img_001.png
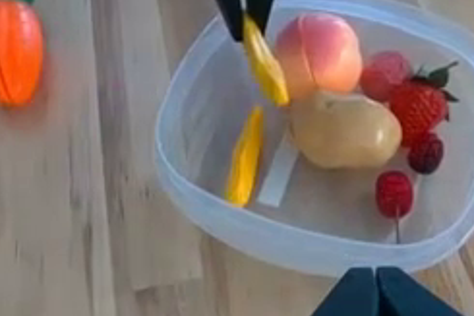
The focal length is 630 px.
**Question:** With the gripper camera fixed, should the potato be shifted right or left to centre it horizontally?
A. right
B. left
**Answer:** B. left

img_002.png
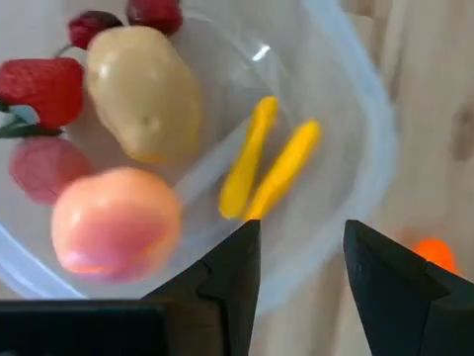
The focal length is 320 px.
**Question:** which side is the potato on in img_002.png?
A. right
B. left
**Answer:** B. left

